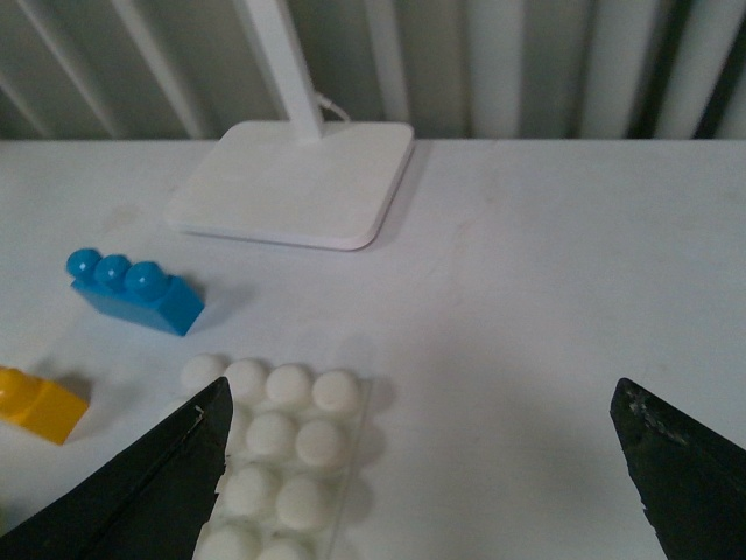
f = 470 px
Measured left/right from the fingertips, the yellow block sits 232 millimetres left.
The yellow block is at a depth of 307 millimetres.
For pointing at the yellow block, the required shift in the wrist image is down.
